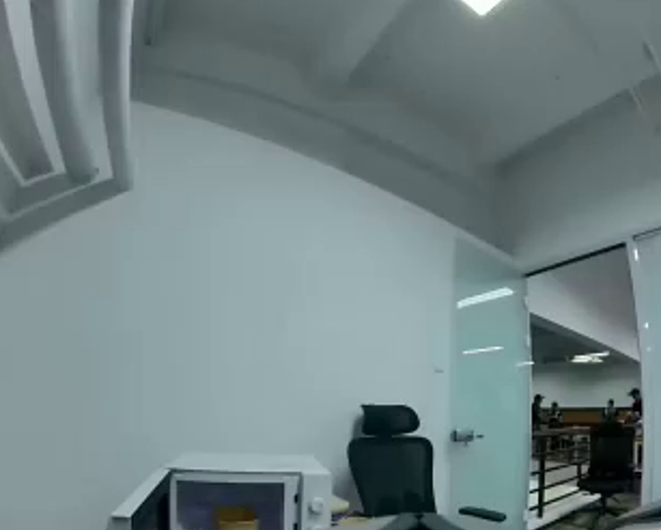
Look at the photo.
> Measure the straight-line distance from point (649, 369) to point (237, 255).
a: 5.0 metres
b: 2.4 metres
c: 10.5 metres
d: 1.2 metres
b
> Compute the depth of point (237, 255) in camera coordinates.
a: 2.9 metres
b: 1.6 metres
b
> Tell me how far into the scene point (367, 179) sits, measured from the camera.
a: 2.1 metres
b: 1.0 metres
a
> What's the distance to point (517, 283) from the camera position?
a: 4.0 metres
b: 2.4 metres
b
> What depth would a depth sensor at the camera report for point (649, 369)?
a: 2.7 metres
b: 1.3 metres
b
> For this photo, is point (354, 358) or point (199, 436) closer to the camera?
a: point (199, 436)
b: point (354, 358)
a
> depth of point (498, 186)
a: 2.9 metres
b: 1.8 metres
a
